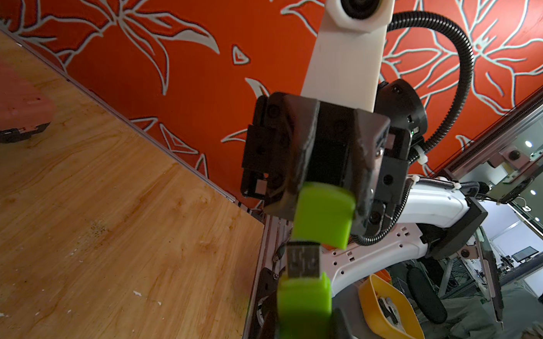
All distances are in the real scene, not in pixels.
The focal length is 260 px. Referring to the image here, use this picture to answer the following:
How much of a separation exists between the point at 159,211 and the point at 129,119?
0.250 metres

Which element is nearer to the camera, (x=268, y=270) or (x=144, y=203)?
(x=144, y=203)

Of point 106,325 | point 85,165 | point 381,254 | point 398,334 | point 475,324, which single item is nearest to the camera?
point 106,325

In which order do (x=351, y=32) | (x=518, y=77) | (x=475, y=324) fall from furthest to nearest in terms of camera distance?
(x=475, y=324)
(x=518, y=77)
(x=351, y=32)

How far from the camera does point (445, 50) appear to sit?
544 millimetres

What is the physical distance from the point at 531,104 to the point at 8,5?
1173mm

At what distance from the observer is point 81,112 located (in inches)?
21.77

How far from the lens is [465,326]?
2.001 metres

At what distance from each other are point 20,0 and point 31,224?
0.496 meters

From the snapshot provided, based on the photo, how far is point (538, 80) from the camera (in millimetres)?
538

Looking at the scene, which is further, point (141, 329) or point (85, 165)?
point (85, 165)

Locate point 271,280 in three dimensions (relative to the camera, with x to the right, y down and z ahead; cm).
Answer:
(0.5, 23.2, 57.6)

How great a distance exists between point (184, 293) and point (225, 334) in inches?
3.64

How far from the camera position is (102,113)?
0.589 m

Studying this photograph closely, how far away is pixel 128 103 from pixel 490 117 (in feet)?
2.960

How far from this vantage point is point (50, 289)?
0.342 m

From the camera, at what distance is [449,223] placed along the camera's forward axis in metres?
0.375

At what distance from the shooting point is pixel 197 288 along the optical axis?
46.1cm

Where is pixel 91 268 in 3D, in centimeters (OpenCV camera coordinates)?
(-23.8, 12.6, 38.3)

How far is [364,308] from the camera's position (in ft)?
2.395

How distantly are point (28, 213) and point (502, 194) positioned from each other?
83.6 cm

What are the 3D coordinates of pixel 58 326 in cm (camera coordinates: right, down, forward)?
(-23.5, 16.6, 32.4)
